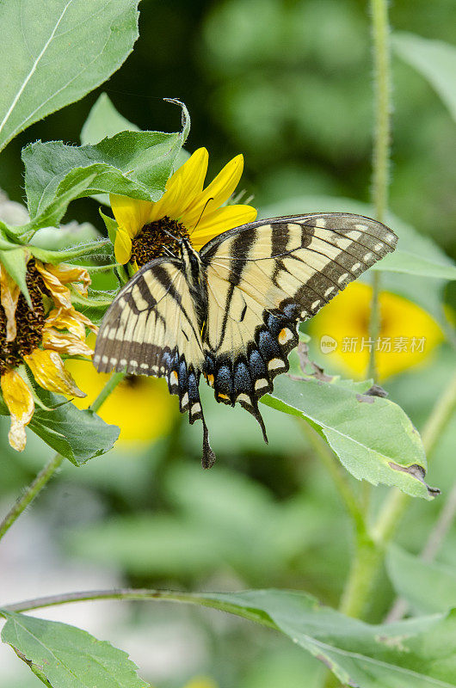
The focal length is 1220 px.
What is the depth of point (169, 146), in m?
0.301
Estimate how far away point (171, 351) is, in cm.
33.6
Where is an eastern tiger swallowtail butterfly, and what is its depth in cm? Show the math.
Position in the image: (236, 305)
Opposite edges: (99, 370), (380, 223)
Apparent span = √((380 − 99)² + (370 − 223)²) = 317 px
Physical span ≈ 8.8 cm
Distance from the camera = focal length × physical span / apparent span = 1220 × 8.8 / 317 = 33.9 cm
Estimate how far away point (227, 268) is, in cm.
35.1
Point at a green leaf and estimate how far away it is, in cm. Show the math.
Position in the image: (358, 430)
Opposite edges: (277, 378), (428, 494)
Apparent span = √((428 − 277)² + (494 − 378)²) = 190 px
Physical span ≈ 4.9 cm
Distance from the camera = focal length × physical span / apparent span = 1220 × 4.9 / 190 = 31.5 cm
